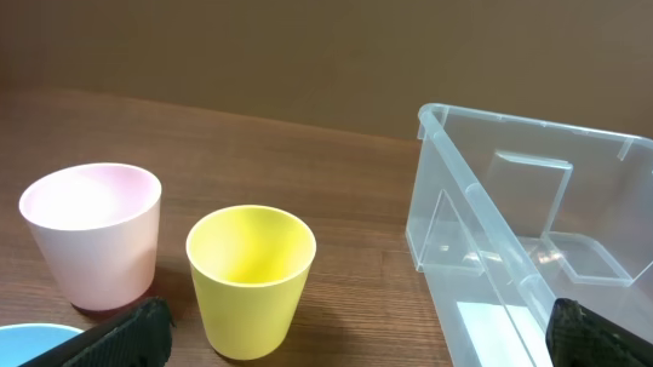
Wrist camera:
If this image were split down the middle into two tiles, which tile would lack the part of the light blue bowl @ (6, 345), left or right?
Answer:
Right.
If the image were rotated by two quarter turns, would the container @ (563, 210) sit on the left or right?
Answer:
Left.
Which horizontal direction in the image must a gripper holding the pink cup @ (90, 206) go to deliver it to the yellow cup @ (248, 242), right or left?
Answer:
Right.
If a hook dragged the pink cup @ (90, 206) horizontally until it lined up with the picture's centre, would it move right or left?
Answer:
Right.
